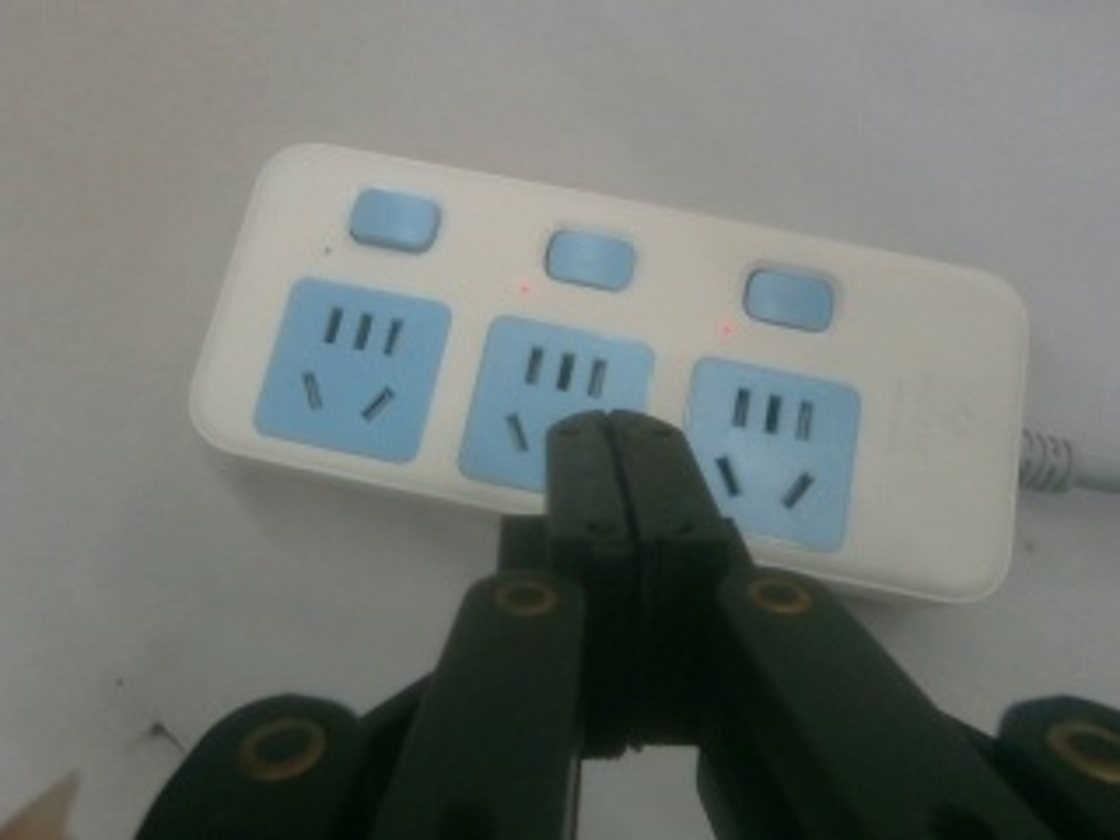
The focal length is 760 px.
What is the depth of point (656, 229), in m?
0.160
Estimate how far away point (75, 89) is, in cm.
20.1
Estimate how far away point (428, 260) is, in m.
0.159
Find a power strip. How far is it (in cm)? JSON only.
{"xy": [456, 306], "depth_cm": 15.6}
